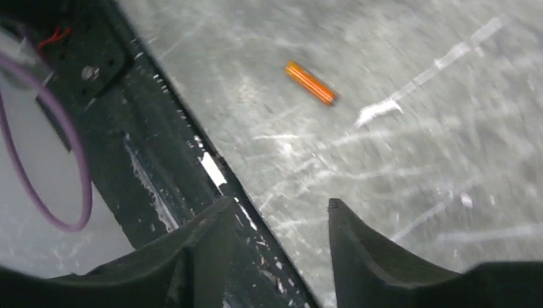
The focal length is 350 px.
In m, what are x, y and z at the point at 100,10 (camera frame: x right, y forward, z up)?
(-0.148, 0.311, 0.124)

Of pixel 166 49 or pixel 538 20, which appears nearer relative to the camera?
pixel 538 20

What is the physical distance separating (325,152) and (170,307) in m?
0.194

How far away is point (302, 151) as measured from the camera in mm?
262

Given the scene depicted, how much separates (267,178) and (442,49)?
0.507ft

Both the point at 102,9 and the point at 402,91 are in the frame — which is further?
the point at 102,9

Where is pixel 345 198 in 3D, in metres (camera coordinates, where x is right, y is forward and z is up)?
(0.056, 0.253, -0.033)

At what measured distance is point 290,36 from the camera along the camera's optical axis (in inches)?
10.15

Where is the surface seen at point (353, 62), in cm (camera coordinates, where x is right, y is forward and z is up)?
(5.9, 24.2, 6.4)

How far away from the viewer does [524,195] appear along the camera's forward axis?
21.0cm

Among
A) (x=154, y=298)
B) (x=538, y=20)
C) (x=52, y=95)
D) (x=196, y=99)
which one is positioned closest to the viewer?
(x=154, y=298)

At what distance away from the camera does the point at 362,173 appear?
247 millimetres

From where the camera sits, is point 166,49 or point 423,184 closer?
point 423,184

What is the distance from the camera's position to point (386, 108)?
237 millimetres

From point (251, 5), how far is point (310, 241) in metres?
0.187

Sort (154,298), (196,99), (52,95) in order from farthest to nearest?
(52,95) → (196,99) → (154,298)

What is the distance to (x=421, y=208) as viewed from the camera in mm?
234

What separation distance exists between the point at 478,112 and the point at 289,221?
15.5 cm

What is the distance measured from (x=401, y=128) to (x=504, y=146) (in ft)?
0.213

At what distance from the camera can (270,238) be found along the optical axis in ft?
0.913

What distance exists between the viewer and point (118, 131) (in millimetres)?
318

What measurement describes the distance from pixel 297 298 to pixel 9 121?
1.110ft

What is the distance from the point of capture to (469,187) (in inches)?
8.72
